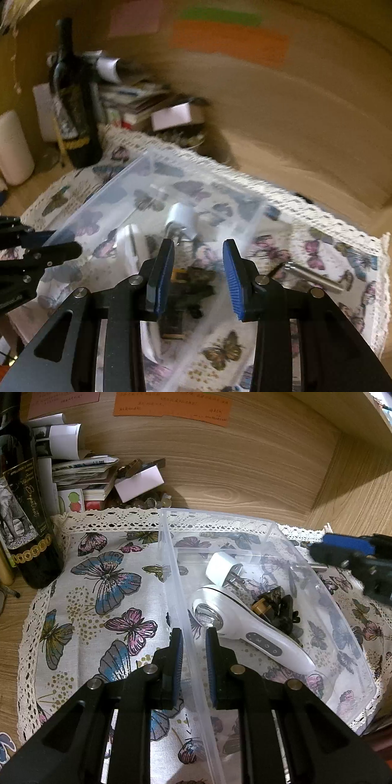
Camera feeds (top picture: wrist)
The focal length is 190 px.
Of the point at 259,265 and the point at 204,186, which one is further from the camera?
the point at 204,186

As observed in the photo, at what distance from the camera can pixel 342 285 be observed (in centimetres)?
19.4

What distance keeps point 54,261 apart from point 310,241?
329 millimetres

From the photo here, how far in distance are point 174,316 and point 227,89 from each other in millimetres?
345

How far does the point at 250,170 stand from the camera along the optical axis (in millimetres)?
370

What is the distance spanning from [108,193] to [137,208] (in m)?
0.071

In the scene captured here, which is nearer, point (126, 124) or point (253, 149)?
point (126, 124)

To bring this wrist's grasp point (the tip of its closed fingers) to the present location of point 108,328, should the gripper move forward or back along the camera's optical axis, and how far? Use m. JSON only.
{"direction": "back", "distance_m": 0.083}

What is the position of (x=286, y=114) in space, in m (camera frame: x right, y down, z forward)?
(0.153, -0.140, 0.271)

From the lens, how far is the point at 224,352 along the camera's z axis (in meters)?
0.141

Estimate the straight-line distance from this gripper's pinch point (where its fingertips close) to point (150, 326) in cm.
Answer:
8.8

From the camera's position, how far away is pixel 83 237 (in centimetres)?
20.5

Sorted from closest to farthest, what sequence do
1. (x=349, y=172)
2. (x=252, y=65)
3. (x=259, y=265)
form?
(x=259, y=265), (x=252, y=65), (x=349, y=172)

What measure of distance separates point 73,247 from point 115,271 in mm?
68

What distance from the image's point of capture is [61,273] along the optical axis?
16.7cm

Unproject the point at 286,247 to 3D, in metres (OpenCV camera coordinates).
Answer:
(0.131, 0.073, 0.239)

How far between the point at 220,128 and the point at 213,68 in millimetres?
121

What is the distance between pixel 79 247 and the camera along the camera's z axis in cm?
14.6

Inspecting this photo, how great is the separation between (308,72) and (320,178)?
7.89 inches

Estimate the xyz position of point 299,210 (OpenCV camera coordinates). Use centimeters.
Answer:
(17.2, 2.3, 27.5)

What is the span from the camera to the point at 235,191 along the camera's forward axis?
0.954 feet

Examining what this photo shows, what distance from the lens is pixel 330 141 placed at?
25.4 cm

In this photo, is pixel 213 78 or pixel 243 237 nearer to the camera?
pixel 243 237

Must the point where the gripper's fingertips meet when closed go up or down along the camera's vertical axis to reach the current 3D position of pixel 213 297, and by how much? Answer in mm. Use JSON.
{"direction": "down", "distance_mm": 74}

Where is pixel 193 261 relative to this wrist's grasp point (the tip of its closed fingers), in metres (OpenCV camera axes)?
(-0.006, 0.040, 0.085)

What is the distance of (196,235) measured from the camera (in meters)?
0.236

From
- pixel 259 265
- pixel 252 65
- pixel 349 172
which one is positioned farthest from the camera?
pixel 349 172
